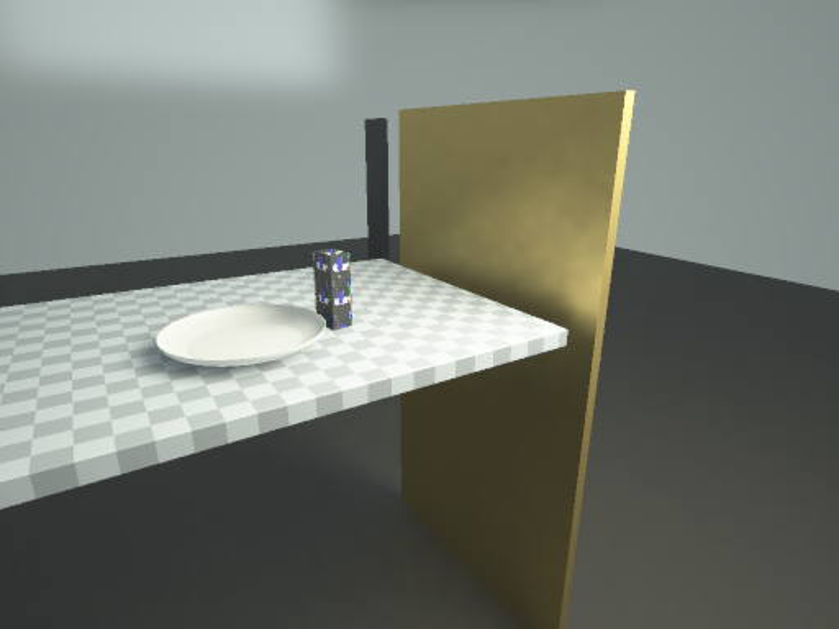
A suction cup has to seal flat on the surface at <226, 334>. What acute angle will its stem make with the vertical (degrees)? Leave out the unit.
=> 1
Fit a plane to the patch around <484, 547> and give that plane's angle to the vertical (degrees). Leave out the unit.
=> 0
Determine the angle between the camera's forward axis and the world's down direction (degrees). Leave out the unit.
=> 71
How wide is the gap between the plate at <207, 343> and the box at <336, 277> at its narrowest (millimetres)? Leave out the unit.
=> 10
